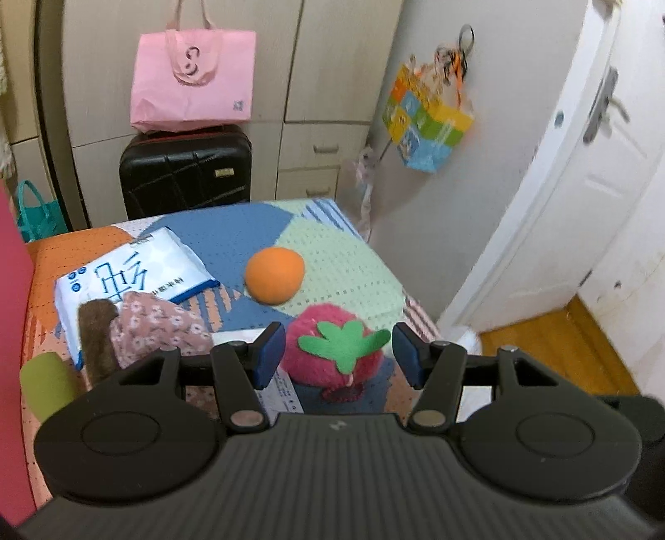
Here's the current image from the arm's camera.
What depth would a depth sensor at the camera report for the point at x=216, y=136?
709 mm
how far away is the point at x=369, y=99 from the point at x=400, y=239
515 mm
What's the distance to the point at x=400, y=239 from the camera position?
1038 mm
